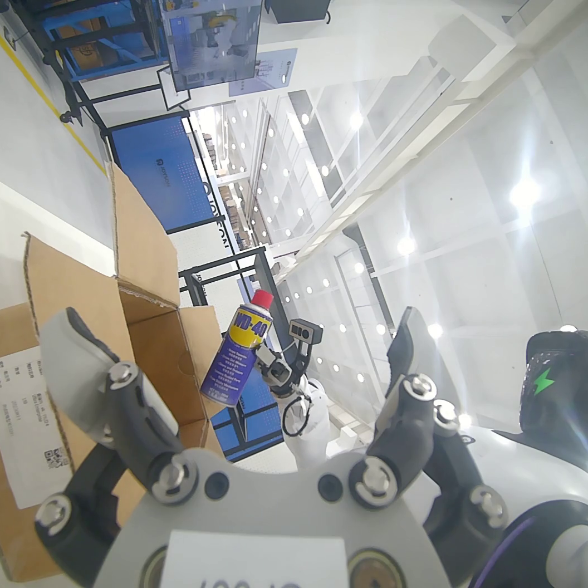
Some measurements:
Q1. What does the spray can measure across? Reply in plain English.
A1. The spray can is approximately 0.058m in width.

Q2. Please report the distance between the lens and the box. Reply in plain English.
A2. The box has a depth from the camera of 0.203m.

Q3. What does the spray can measure lengthwise? Reply in plain English.
A3. In real life, the spray can is about 0.200m long.

Q4. What is the direct line distance between the spray can at column 240, row 348 and the box at column 1, row 366? Reply in plain English.
A4. The segment joining the spray can and the box has a length of 0.286m.

